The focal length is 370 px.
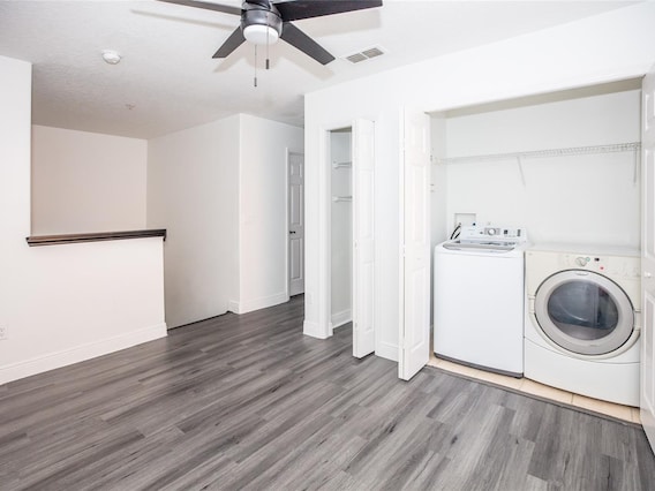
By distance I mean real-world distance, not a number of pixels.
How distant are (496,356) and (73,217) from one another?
233 inches

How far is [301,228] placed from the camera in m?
5.64

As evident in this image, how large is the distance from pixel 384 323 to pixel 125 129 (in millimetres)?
4709

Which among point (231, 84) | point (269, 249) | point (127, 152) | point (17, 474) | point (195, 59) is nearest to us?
point (17, 474)

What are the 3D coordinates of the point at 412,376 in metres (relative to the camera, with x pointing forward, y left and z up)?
(2.88, -0.66, -1.02)

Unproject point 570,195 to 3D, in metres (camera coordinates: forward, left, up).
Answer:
(3.11, -2.06, 0.43)

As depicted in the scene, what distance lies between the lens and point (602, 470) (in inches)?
72.4

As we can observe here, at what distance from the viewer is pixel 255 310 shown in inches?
191

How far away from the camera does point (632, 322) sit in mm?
2306

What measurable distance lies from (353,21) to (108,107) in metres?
3.30

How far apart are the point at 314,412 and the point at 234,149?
11.4ft

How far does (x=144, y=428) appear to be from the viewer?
2267 millimetres

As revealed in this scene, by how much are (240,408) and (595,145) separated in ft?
11.0

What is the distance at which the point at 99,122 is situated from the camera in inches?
197

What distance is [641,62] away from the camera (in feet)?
6.90

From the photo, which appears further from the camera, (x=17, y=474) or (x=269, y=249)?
(x=269, y=249)

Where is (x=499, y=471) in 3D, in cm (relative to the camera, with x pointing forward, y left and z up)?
(185, -86, -113)

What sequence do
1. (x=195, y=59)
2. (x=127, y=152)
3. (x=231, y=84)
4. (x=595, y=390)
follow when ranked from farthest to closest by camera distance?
(x=127, y=152) > (x=231, y=84) > (x=195, y=59) > (x=595, y=390)

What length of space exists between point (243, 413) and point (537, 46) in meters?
3.09

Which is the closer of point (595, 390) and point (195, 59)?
point (595, 390)

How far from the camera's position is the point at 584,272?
2.48 meters

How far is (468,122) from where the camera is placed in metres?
3.69

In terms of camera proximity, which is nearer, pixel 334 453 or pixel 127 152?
pixel 334 453
